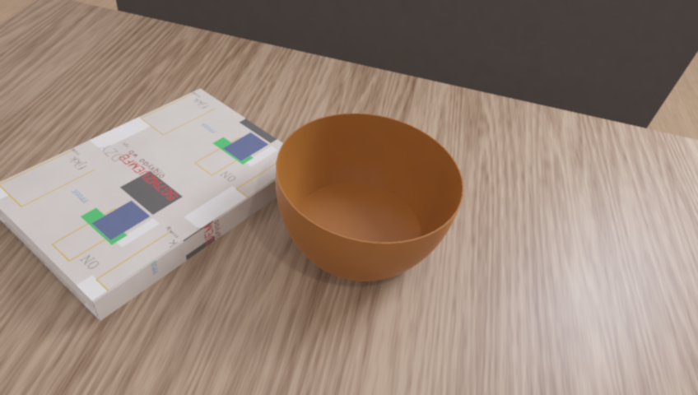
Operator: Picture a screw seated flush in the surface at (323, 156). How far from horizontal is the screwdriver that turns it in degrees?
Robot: 17°
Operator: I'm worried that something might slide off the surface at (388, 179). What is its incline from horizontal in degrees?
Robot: 63°
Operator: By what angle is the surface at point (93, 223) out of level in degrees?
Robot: 0°
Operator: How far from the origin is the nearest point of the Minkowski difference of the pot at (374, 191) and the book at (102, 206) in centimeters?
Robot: 1.3 centimeters
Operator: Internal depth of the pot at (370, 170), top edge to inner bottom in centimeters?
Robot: 7.9 centimeters
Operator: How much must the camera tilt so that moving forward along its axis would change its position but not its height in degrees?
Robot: 45°
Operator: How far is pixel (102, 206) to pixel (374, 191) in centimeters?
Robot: 27.0 centimeters
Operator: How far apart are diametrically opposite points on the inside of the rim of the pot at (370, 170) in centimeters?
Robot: 16.9 centimeters
